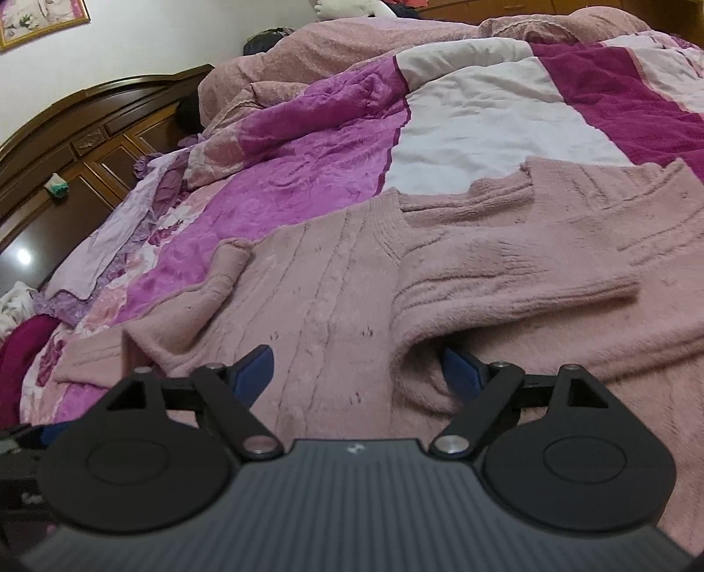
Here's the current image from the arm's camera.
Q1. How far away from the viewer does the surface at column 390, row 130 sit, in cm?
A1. It's roughly 51.0 centimetres from the lens.

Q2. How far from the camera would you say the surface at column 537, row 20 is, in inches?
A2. Its depth is about 18.9 inches.

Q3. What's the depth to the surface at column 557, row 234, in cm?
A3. Depth: 18.2 centimetres.

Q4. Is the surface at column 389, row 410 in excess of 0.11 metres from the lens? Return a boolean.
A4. true

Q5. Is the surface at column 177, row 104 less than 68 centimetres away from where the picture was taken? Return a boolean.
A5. false

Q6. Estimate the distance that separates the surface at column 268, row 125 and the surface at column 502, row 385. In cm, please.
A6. About 70.6 centimetres apart.

